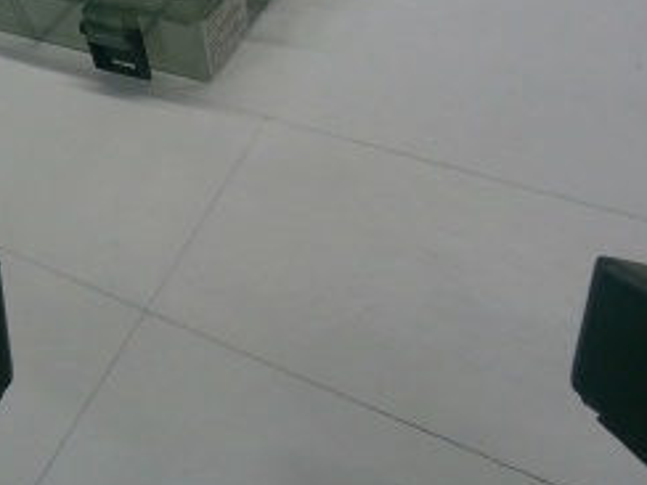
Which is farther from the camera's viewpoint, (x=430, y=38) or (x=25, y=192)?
(x=430, y=38)

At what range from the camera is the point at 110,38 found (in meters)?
0.219

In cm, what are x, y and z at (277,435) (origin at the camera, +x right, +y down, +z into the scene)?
(-1.4, 5.5, 16.4)

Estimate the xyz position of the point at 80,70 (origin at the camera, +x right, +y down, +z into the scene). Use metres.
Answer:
(-0.109, -0.078, 0.247)

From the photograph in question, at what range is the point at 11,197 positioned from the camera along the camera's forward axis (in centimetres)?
20.9

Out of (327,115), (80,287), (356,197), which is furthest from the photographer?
(327,115)

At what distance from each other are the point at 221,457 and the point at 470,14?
0.210 meters

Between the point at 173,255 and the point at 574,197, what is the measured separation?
0.451 ft

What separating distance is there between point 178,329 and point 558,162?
14.4cm

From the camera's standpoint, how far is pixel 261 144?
22.2 cm

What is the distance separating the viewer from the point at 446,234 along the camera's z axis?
20.1cm

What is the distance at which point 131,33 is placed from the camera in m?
0.216

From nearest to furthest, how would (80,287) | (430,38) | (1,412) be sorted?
(1,412)
(80,287)
(430,38)

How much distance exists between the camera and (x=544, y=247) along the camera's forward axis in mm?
198

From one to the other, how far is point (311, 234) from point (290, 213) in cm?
1.2

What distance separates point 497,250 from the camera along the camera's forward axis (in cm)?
19.8

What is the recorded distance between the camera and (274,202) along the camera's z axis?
0.207 meters

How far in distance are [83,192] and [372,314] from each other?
117 millimetres

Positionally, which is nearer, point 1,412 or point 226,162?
point 1,412

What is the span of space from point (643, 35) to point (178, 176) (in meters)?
0.194

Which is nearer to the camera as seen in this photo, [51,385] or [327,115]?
[51,385]

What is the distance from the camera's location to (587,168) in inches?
8.51

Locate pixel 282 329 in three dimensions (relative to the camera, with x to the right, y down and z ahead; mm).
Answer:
(-13, 27, 181)
